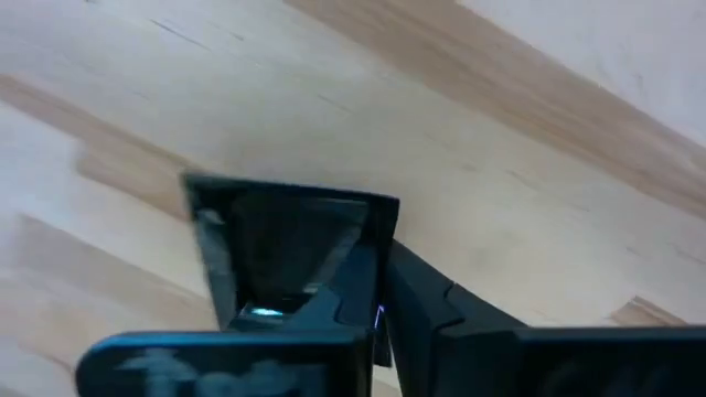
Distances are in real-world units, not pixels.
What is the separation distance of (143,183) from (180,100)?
0.117 feet

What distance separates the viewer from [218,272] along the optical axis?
0.433 feet

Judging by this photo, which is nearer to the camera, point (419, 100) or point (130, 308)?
point (419, 100)

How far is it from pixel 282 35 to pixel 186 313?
0.119 m

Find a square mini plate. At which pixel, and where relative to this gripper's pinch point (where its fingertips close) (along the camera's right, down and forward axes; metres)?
(289, 256), offset (-0.032, 0.002, 0.016)

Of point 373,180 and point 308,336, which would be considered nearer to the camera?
point 308,336

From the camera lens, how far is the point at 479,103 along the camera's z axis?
95 mm

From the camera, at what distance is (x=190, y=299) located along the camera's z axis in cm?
14.6

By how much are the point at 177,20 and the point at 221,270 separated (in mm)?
83

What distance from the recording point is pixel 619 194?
99mm

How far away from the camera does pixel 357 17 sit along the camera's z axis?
0.091 meters

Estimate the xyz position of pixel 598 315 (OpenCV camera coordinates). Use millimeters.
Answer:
(82, 40, 117)

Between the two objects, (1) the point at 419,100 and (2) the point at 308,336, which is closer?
(2) the point at 308,336

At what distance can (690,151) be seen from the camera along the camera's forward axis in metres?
0.092

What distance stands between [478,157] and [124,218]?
0.415 feet

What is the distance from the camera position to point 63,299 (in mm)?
160

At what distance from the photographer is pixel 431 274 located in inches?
3.18

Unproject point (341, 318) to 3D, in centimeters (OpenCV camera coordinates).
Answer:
(-0.2, 2.1, 6.2)
